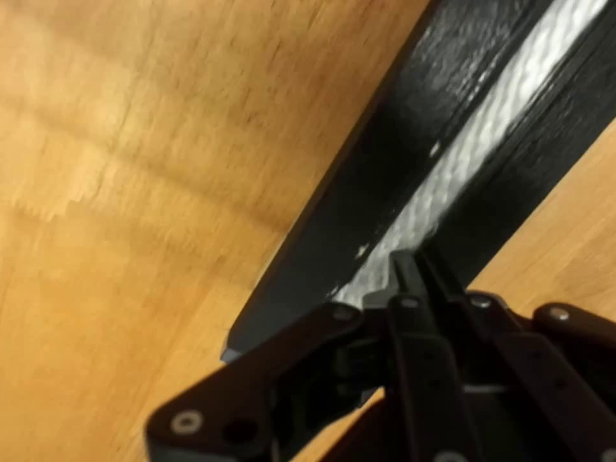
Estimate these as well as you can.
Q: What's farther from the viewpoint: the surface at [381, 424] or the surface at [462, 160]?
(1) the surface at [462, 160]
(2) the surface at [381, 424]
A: (1)
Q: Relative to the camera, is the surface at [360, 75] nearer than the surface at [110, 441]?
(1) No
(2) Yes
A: (2)
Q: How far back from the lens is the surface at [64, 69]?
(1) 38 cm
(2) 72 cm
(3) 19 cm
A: (3)
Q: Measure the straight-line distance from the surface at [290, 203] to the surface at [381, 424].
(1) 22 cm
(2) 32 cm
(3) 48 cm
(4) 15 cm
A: (4)
